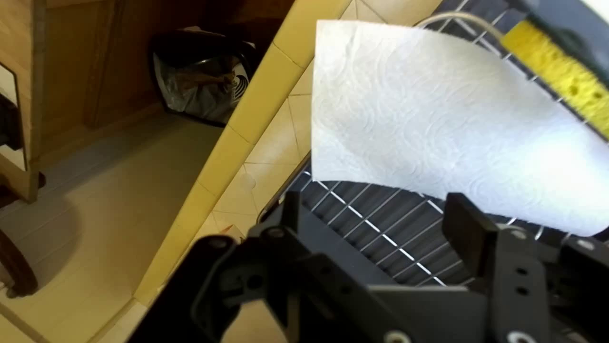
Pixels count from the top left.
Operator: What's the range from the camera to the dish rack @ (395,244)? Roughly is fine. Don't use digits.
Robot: Forty-five centimetres
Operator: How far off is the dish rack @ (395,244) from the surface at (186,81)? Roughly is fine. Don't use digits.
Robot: Ninety-one centimetres
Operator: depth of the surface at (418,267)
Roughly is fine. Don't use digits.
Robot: Forty-six centimetres
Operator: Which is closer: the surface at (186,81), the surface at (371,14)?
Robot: The surface at (371,14)
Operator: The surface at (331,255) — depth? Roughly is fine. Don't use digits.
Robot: Forty-five centimetres
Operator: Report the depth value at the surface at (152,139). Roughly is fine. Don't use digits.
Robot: One hundred twenty-nine centimetres
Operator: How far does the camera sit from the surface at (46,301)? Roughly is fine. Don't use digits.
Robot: Ninety centimetres
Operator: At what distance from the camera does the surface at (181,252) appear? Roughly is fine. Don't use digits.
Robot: Seventy-seven centimetres
